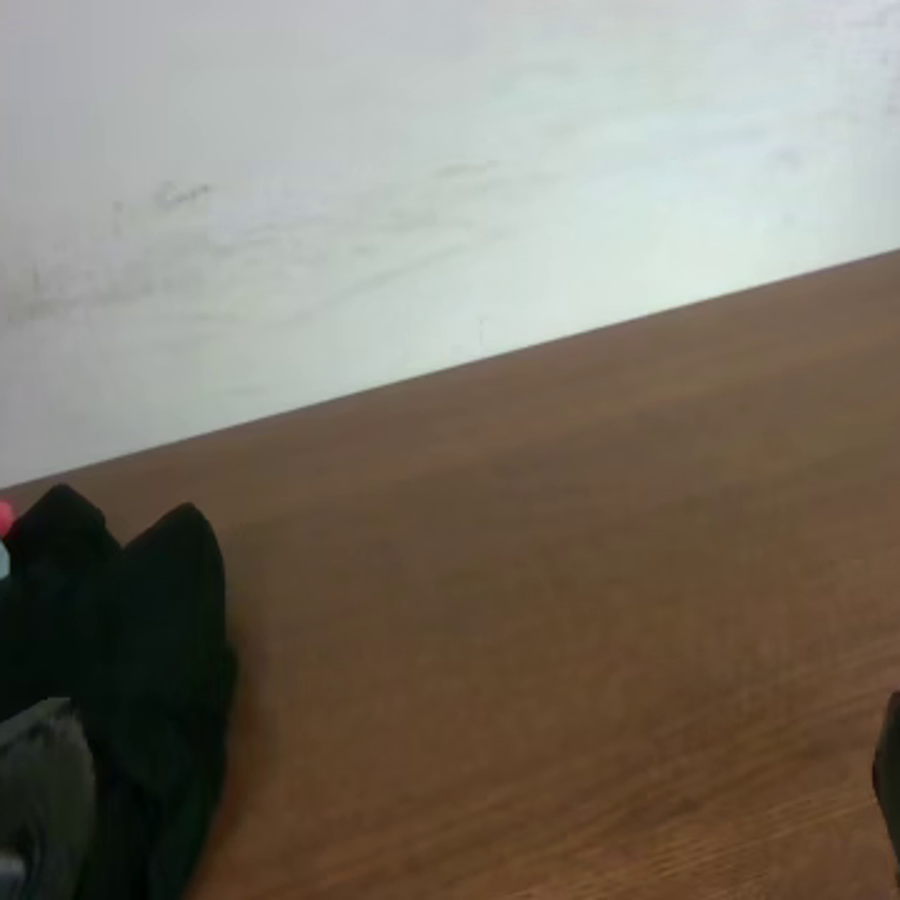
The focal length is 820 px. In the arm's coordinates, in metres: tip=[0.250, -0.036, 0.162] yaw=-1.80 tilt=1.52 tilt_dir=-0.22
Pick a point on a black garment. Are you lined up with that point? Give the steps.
Black garment: at (96, 628)
Where the gripper would land if lowered vertically: below the picture
Offset right in the picture ≈ -0.195 m
Offset up in the picture ≈ 0.201 m
Picture right, in the arm's axes = (cos(yaw), sin(yaw)) = (cos(-1.80), sin(-1.80)) = (-0.227, -0.974)
Picture up, in the arm's axes = (-sin(yaw), cos(yaw)) = (0.974, -0.227)
Move = offset right × picture right + offset up × picture up = -0.195 × (-0.227, -0.974) + 0.201 × (0.974, -0.227) = (0.240, 0.144) m
Target = tip + move = (0.250, -0.036) + (0.240, 0.144) = (0.490, 0.108) m
Length of the move = √(0.240² + 0.144²) = 0.280 m
Lined up (within 0.02 m)? 0.280 ≥ 0.02, so no
